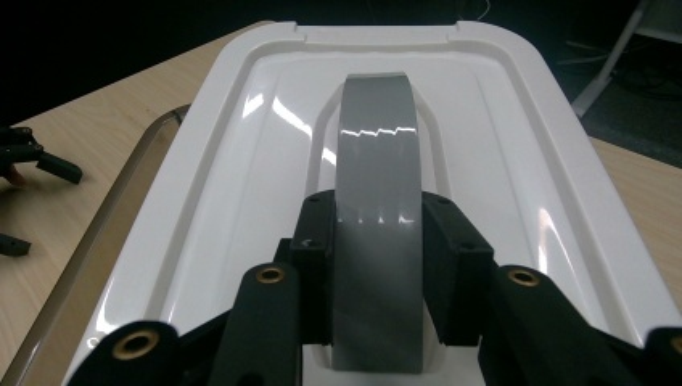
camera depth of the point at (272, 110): 20 cm
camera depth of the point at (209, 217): 16 cm
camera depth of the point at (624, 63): 184 cm
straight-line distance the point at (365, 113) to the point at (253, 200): 7 cm
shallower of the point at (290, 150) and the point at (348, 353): the point at (348, 353)
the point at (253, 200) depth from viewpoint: 16 cm
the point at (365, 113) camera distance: 12 cm
